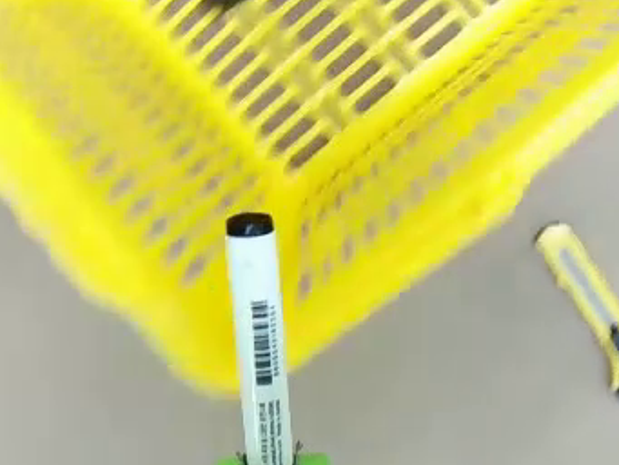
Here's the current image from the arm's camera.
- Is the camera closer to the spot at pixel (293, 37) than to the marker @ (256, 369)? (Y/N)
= N.
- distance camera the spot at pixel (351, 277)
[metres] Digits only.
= 0.240
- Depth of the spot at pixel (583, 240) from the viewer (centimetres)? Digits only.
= 41.5
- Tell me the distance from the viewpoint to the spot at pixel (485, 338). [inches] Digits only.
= 17.1
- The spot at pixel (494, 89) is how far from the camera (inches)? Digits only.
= 11.5
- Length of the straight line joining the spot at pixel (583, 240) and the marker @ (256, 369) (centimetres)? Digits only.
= 35.0
